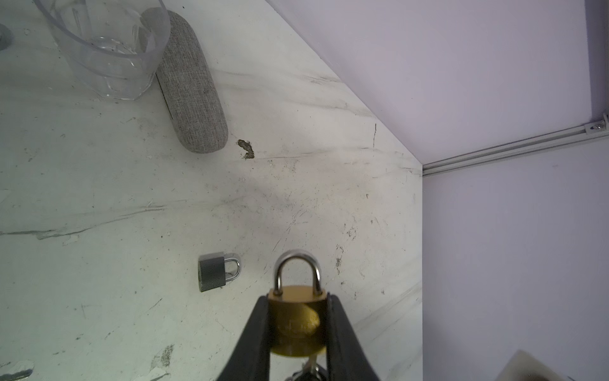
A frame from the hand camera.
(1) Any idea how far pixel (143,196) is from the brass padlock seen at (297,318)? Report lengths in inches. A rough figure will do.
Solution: 9
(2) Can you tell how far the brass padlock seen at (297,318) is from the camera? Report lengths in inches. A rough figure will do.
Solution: 3
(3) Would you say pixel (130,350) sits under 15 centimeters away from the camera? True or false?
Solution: false
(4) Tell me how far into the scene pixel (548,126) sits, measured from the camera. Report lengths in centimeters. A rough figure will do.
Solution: 53
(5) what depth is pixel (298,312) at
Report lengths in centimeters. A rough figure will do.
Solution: 7
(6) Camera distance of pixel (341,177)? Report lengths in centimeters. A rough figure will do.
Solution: 45
